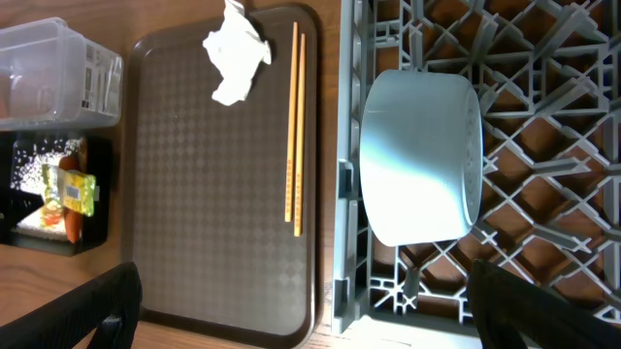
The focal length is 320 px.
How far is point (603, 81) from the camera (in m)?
0.26
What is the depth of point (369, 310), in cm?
31.9
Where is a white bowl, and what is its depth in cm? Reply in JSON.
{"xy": [421, 139], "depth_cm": 15.9}
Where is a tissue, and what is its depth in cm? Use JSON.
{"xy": [234, 45], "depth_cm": 39.1}
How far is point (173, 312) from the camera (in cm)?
42.6
